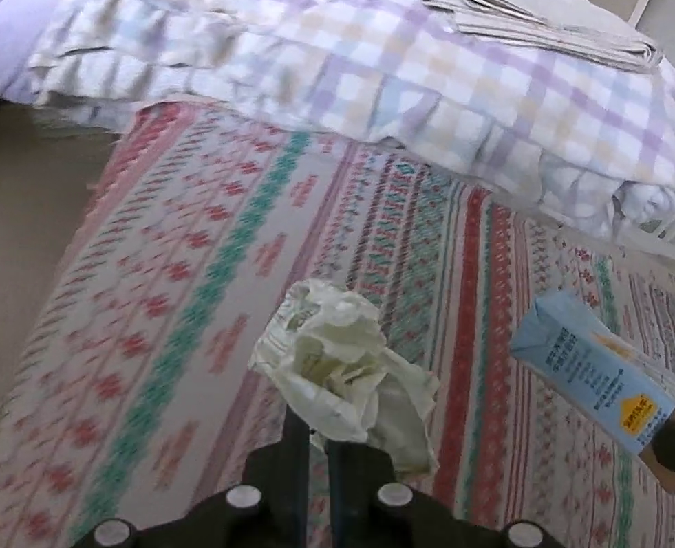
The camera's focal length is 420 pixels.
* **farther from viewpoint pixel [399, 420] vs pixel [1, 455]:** Pixel [1, 455]
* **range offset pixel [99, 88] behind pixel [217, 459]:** 16.4 cm
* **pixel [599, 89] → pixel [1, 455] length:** 47.9 cm
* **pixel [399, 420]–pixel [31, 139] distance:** 99.8 cm
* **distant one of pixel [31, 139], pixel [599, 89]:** Pixel [31, 139]
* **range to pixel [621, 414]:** 15.5 cm
